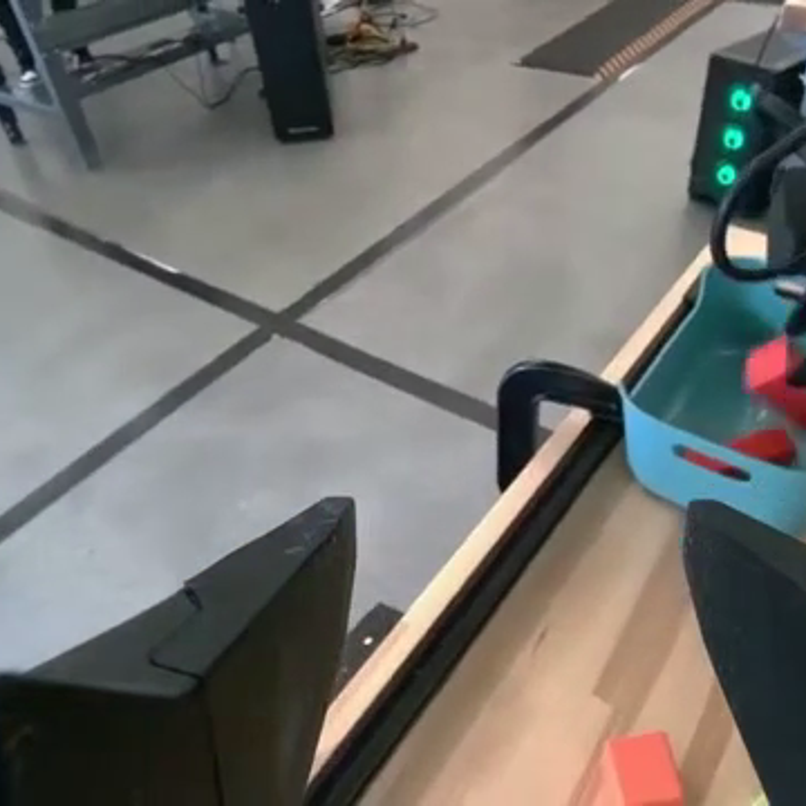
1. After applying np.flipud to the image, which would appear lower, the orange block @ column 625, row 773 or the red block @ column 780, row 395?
the red block
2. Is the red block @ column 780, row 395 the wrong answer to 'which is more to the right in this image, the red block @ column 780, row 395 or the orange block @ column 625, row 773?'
no
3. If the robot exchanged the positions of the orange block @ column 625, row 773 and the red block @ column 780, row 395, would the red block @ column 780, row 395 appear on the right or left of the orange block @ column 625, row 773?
left
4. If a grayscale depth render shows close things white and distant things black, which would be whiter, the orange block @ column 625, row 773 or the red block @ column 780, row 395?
the orange block
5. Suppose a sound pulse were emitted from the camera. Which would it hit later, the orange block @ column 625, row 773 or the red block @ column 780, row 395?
the red block
